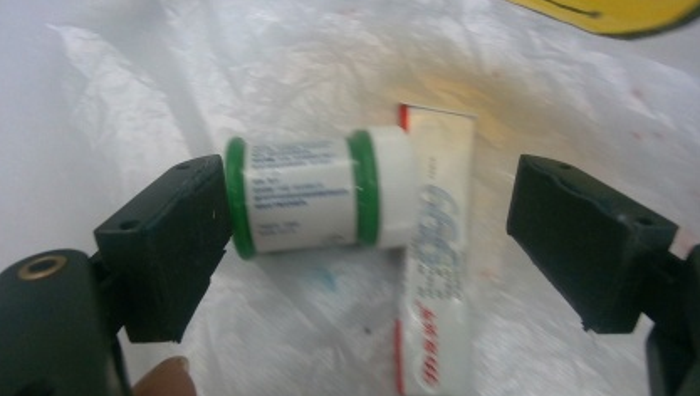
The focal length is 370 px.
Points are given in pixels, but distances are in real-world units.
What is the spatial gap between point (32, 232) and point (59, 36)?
8.9 centimetres

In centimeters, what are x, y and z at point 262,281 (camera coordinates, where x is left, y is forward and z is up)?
(3.0, 12.4, -2.8)

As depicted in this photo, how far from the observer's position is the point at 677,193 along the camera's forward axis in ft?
0.52

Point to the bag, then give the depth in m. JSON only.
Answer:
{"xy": [163, 74], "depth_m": 0.154}

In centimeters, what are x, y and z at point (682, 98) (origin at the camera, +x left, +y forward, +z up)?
(-17.0, 18.4, 5.1)

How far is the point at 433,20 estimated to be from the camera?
0.19 m

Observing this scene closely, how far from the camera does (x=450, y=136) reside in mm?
153

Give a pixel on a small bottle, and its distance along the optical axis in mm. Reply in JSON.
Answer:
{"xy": [318, 195], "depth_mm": 106}

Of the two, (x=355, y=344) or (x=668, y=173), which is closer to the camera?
(x=355, y=344)

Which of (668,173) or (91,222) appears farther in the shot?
(668,173)

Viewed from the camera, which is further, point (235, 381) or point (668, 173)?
point (668, 173)

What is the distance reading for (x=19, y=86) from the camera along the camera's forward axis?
146mm

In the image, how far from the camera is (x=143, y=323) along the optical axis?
0.224 feet

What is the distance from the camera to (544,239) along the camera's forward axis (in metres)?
0.09

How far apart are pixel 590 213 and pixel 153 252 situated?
0.09 m

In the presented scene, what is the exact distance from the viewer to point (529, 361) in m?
0.12

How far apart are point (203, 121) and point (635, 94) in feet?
0.68

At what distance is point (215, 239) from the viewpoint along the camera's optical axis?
0.09m

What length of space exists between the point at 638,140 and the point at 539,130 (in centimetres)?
4.9
